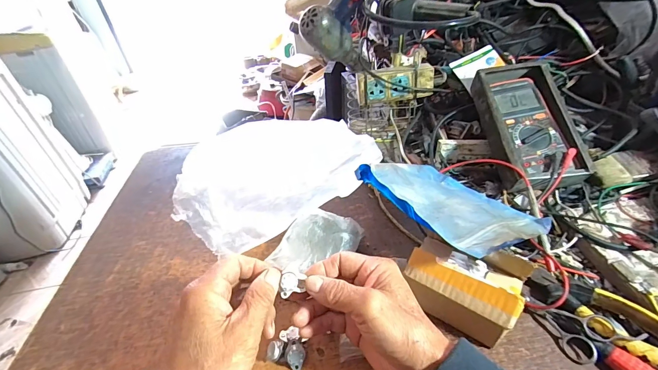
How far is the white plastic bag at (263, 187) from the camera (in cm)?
50.0
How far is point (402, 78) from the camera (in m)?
0.565
